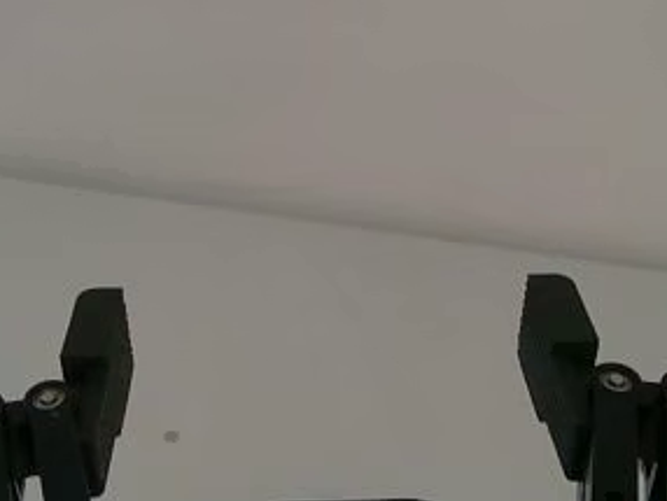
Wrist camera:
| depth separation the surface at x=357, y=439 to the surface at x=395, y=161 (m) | 0.110 |
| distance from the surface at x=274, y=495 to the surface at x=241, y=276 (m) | 0.127 |
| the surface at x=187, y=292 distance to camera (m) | 0.407 |
